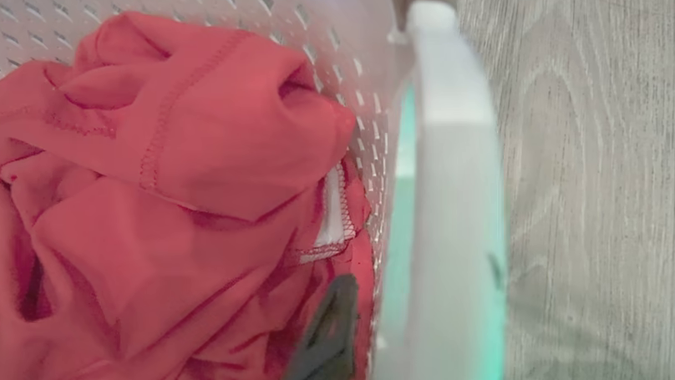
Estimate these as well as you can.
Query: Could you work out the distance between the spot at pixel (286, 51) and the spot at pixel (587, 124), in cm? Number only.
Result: 17.2
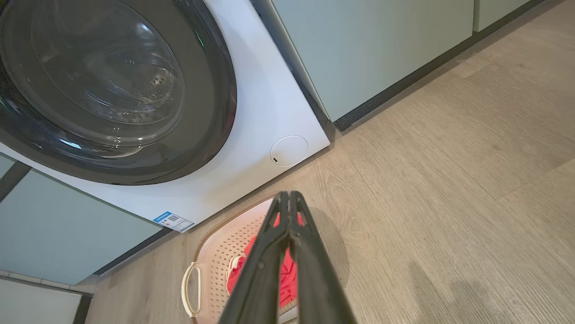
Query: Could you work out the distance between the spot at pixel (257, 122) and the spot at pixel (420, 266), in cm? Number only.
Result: 45.0
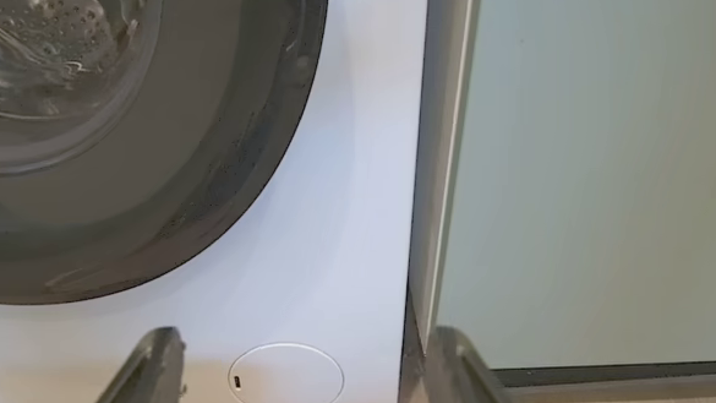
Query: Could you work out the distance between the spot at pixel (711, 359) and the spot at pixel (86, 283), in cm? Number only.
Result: 60.1
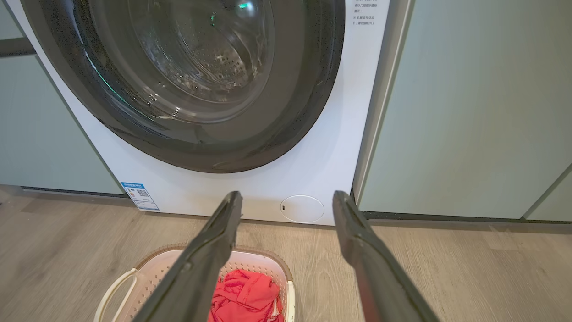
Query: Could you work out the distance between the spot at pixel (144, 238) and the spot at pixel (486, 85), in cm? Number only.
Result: 84.5
